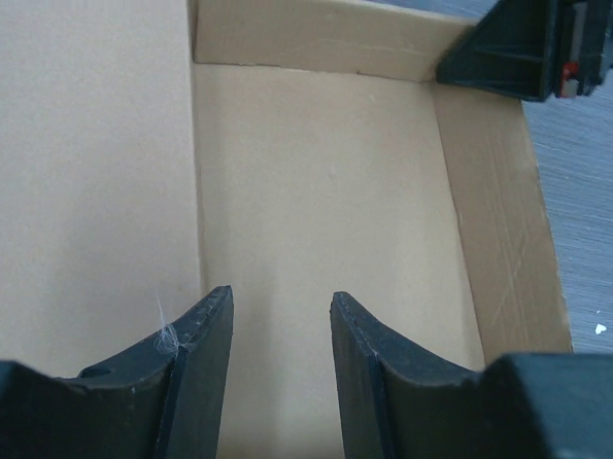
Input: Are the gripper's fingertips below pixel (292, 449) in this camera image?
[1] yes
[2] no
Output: 2
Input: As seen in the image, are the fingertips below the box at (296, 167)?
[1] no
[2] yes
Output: 2
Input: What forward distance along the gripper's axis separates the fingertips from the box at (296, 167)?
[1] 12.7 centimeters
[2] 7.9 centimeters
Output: 1
